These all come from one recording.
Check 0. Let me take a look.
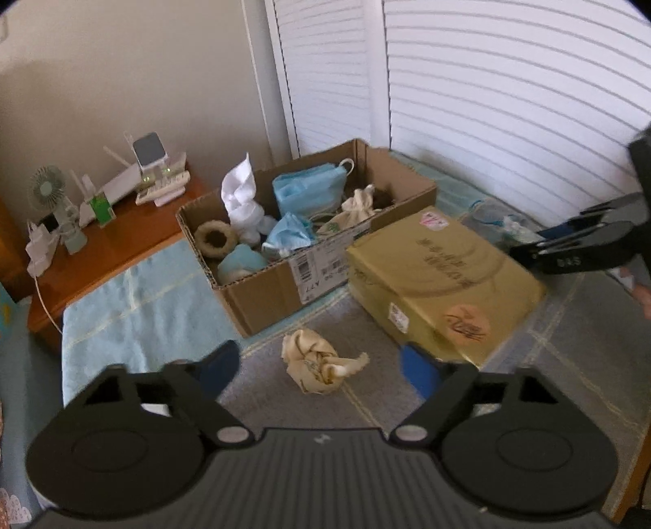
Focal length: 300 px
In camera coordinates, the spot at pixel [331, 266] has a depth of 249 mm.
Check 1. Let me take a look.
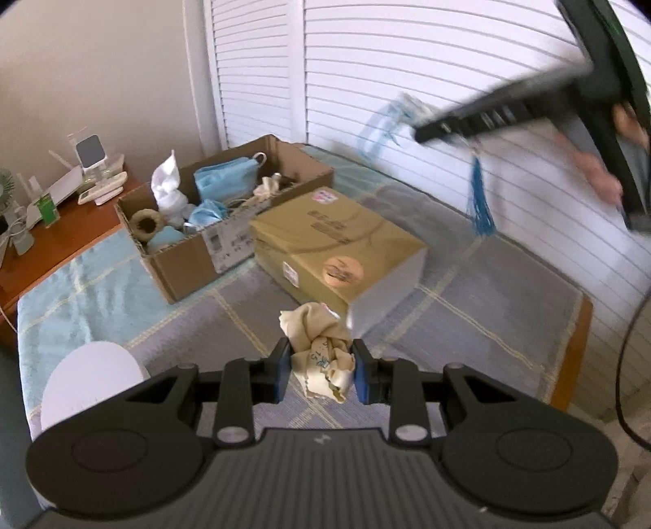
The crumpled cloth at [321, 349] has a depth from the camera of 139 mm.
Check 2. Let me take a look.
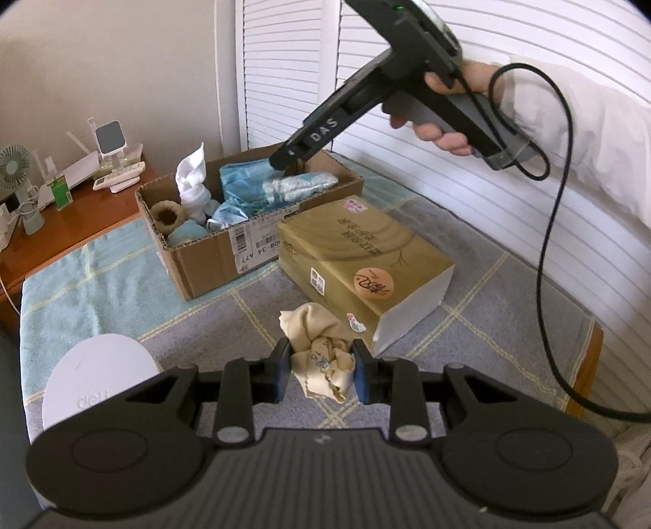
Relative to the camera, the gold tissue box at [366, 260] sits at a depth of 233 mm.
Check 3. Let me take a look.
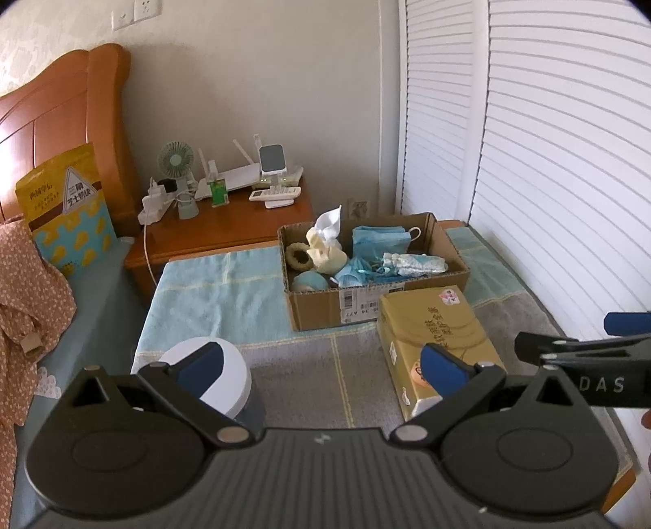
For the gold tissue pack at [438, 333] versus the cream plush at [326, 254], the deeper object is the cream plush.
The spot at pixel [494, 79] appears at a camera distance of 372 mm.
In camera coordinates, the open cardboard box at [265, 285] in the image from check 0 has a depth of 220 mm.
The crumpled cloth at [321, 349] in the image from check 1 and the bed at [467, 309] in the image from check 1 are 190 mm apart.
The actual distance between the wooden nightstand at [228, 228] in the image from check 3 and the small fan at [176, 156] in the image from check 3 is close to 248 mm.
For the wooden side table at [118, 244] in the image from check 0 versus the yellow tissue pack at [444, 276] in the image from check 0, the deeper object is the wooden side table.
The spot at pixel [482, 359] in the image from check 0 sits 149 mm from the camera.
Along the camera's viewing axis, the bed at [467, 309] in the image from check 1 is 267 mm out.
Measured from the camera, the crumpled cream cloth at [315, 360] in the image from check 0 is 201 mm away.
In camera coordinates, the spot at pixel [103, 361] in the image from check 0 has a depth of 245 mm.
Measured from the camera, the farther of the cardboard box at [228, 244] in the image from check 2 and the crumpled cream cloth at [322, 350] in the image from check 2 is the cardboard box.
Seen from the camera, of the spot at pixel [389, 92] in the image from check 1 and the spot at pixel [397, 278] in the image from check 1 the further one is the spot at pixel [389, 92] in the image from check 1.
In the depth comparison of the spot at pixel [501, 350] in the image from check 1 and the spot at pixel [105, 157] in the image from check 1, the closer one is the spot at pixel [501, 350] in the image from check 1.
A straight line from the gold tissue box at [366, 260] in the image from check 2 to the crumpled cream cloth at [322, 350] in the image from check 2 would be 110 mm long.
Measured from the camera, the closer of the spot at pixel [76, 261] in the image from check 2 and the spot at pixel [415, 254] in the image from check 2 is the spot at pixel [415, 254] in the image from check 2.
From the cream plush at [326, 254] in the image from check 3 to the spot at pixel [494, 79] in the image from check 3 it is 419 mm.
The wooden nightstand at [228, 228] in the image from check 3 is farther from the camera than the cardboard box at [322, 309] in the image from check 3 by 353 mm.
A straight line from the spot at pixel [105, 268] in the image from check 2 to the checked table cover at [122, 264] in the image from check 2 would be 26 mm long.
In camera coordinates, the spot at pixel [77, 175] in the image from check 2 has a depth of 553 mm.
